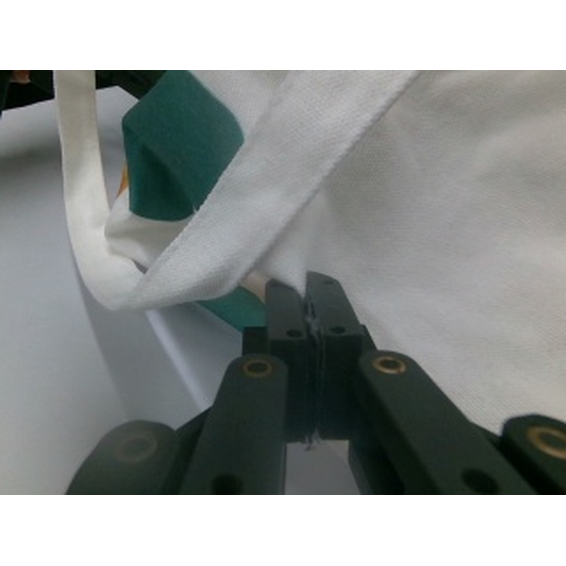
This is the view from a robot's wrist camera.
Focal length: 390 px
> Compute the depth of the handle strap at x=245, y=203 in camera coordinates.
3.6 in
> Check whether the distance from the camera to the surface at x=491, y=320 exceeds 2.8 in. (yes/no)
yes
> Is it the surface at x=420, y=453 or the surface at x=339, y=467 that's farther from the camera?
the surface at x=339, y=467
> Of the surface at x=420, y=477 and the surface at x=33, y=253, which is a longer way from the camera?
the surface at x=33, y=253
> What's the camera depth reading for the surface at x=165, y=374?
6.3 in
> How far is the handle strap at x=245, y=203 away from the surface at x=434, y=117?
4.4 in
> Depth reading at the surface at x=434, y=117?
6.3 in
